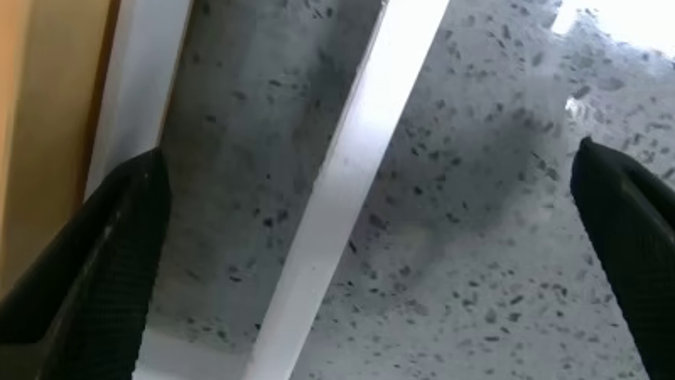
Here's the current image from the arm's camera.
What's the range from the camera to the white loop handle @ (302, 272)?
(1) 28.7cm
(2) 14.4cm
(2) 14.4cm
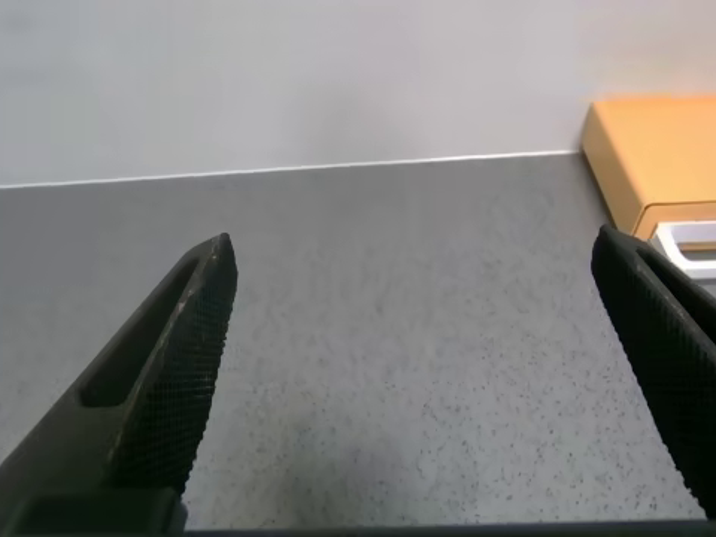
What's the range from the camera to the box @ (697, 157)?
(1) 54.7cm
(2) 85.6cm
(1) 54.7cm
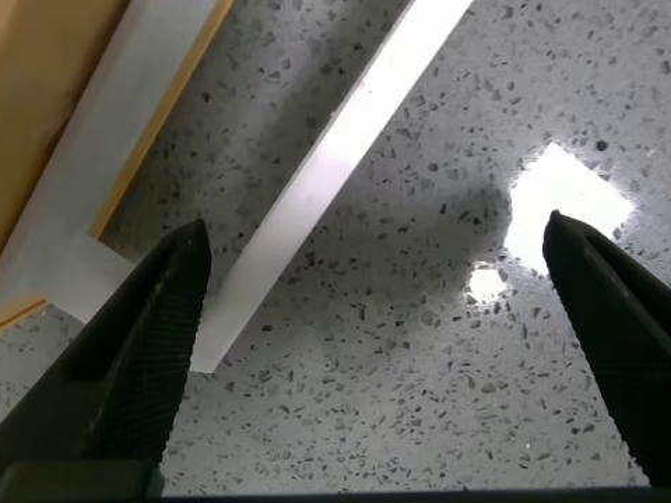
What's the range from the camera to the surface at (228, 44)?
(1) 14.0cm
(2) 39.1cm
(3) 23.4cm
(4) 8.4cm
(1) 14.0cm
